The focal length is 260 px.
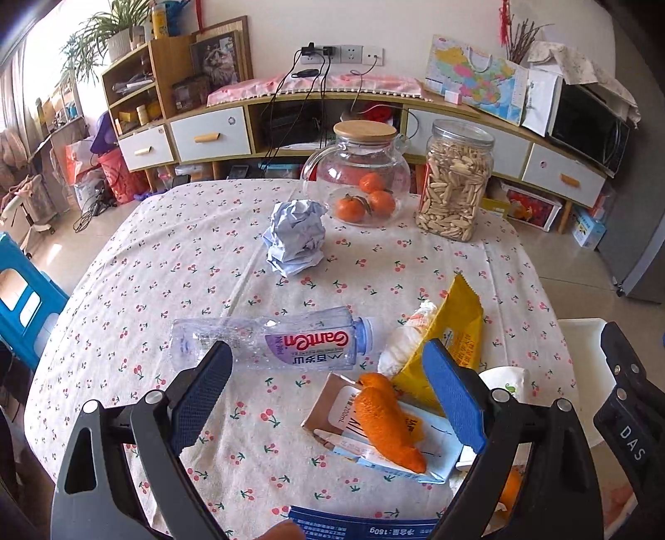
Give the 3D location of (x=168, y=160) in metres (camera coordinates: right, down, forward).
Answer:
(-0.729, -0.527, 0.924)

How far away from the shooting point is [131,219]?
0.429m

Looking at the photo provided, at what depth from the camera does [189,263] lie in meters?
0.314

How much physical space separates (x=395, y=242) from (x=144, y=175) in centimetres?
149.5

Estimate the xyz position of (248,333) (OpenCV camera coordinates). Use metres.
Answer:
(-0.058, 0.044, 0.180)

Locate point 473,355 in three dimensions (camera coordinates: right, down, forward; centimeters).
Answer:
(13.8, 7.6, 20.5)

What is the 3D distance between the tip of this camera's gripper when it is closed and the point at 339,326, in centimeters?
6.2

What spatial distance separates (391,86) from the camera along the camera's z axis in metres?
0.658

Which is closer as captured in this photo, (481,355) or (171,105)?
(481,355)

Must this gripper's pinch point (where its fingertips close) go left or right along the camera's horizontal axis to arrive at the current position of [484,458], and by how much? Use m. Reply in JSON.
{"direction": "right", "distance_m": 0.041}

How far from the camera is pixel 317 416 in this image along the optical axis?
165 millimetres

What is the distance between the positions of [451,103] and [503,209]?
1.409ft

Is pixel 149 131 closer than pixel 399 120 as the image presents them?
No

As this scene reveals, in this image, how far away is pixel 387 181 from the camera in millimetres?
319

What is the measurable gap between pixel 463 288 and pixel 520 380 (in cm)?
11.4

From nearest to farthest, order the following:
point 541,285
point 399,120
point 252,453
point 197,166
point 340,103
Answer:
point 252,453 → point 541,285 → point 399,120 → point 340,103 → point 197,166

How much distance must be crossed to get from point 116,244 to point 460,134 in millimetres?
590

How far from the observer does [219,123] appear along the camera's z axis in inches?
30.96

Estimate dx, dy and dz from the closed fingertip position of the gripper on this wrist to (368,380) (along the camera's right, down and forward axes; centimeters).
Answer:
(3.1, 4.5, 5.0)

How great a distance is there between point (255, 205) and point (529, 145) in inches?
37.05

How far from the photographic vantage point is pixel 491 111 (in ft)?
2.254

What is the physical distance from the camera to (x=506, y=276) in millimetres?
282

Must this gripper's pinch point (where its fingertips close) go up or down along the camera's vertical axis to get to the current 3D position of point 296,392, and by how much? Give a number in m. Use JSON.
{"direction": "down", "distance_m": 0.068}

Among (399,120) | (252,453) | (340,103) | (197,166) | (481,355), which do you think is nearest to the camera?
(252,453)

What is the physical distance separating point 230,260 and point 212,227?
89 millimetres

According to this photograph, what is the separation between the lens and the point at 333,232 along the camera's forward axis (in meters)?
0.344

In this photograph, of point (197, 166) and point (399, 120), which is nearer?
point (399, 120)
